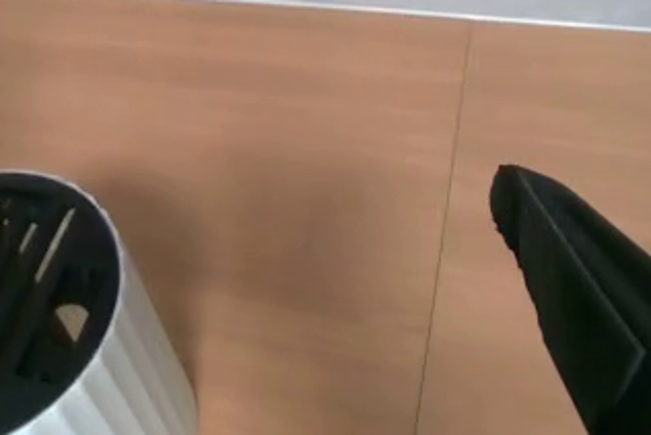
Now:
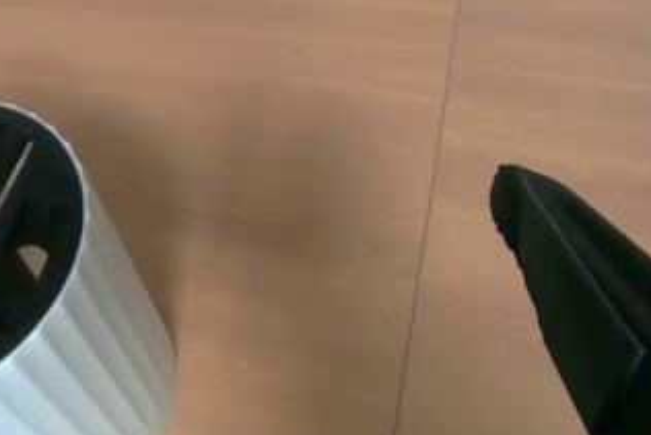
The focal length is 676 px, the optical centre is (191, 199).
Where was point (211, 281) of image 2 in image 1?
[231, 335]
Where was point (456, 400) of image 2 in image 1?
out of view
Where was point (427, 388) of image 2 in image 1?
out of view
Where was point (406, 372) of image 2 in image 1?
[418, 425]
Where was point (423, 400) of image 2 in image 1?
out of view
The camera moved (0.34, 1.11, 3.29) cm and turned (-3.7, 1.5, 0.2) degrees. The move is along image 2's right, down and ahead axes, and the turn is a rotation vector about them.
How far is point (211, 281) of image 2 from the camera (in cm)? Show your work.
In image 1: (231, 335)
Lens distortion: small
Corrected for the turn = (231, 335) rotated by (3.7, -1.5, -0.2) degrees = (213, 290)
Parallax in y = 290 - 281 = 9 px, too small to triangulate
Depth by eye ≈ 48.3 cm
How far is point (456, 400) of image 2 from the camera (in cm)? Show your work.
In image 1: out of view, so can't triangulate
Depth by eye ≈ 41.3 cm
